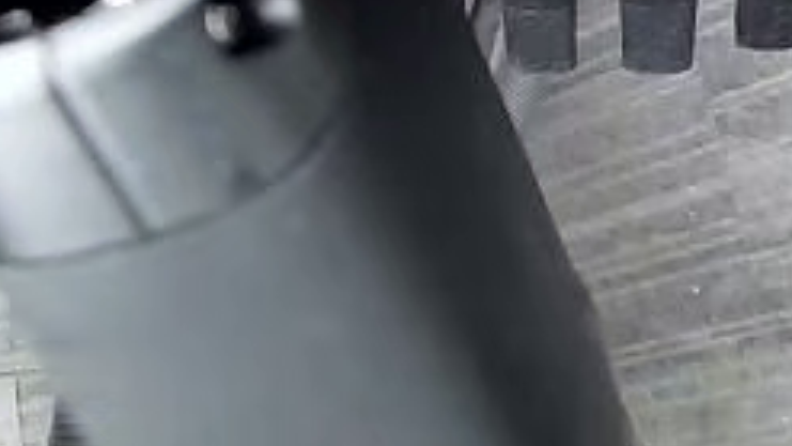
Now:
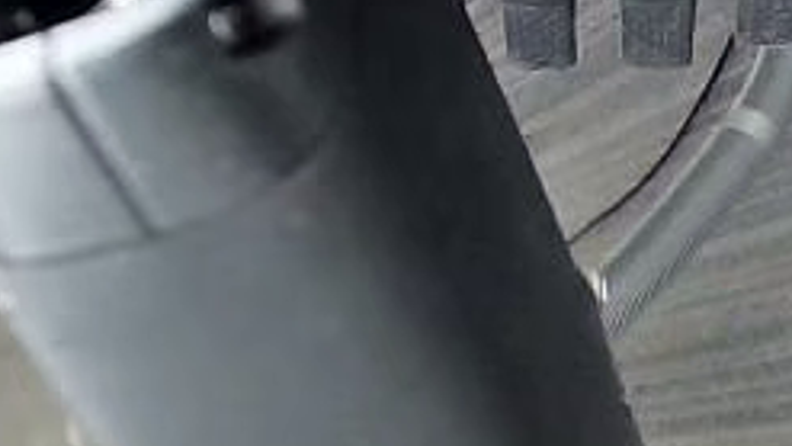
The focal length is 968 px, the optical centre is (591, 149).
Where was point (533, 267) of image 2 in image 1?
on the gripper
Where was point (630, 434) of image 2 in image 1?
on the gripper
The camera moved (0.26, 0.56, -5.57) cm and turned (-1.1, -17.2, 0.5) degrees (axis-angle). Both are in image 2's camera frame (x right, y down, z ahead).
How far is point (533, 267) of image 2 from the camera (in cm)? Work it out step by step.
Match in image 1: it moves with the camera, so can't triangulate
Depth ≈ 6.5 cm
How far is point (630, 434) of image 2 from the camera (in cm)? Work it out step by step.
Match in image 1: it moves with the camera, so can't triangulate
Depth ≈ 8.0 cm
